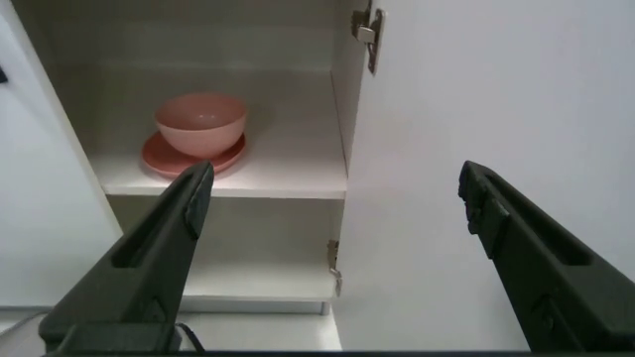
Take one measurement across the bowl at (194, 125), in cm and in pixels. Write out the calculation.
Actual size ≈ 12.3 cm
Opposite edges: (158, 125), (244, 125)
Size in pixels = 244 - 158 = 86 px
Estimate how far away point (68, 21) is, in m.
0.68
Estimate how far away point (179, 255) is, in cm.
9.2
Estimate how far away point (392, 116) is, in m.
0.30
